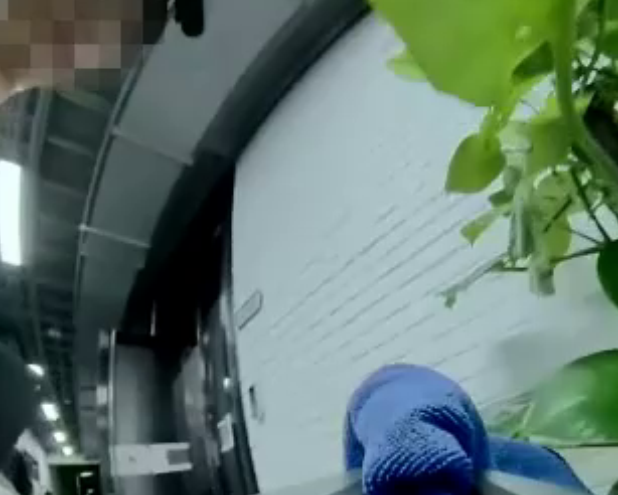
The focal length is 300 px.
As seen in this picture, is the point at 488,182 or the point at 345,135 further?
the point at 345,135

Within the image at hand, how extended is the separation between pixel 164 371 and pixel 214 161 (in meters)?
2.04

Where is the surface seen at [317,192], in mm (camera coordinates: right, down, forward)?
(32, -253, 1461)

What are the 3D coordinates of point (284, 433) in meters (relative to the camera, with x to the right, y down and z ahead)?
(-0.145, 0.752, 1.165)

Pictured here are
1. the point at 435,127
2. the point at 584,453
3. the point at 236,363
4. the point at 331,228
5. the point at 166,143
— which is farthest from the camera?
the point at 166,143

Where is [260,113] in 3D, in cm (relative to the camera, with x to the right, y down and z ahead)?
(-40.1, -101.5, 244.9)

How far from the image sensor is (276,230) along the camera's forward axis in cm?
165.9

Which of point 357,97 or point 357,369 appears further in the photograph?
point 357,97

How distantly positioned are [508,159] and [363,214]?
71.0 centimetres

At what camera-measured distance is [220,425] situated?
2.14m

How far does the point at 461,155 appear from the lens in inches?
18.21

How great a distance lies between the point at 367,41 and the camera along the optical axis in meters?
1.67

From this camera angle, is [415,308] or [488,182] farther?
[415,308]

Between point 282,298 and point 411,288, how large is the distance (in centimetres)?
70.9

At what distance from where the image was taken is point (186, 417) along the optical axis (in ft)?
9.38

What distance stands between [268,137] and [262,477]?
2.05 meters

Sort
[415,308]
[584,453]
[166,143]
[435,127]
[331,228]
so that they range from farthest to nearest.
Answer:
[166,143]
[331,228]
[435,127]
[415,308]
[584,453]

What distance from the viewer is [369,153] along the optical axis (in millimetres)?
1244

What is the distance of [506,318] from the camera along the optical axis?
0.59 meters

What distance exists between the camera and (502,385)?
54.7 cm

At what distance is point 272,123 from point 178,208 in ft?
4.15

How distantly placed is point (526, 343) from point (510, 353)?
46 millimetres

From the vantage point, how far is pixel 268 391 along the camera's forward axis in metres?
1.33
